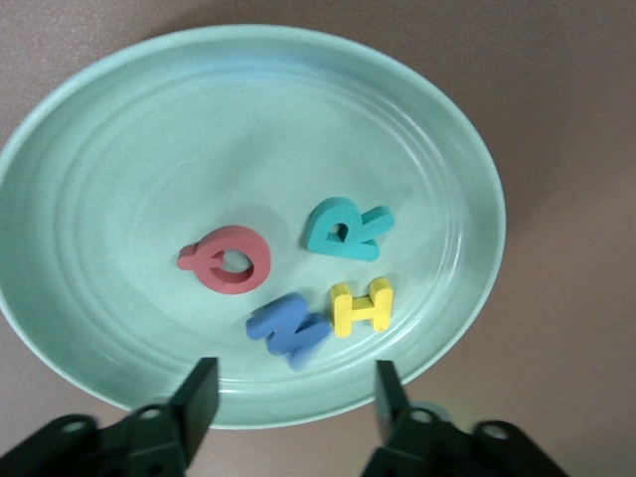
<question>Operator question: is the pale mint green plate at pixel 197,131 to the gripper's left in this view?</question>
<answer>Yes.</answer>
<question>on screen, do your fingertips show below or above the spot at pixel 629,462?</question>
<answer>Above.</answer>
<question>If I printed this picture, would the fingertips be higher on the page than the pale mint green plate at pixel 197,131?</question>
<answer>No.</answer>
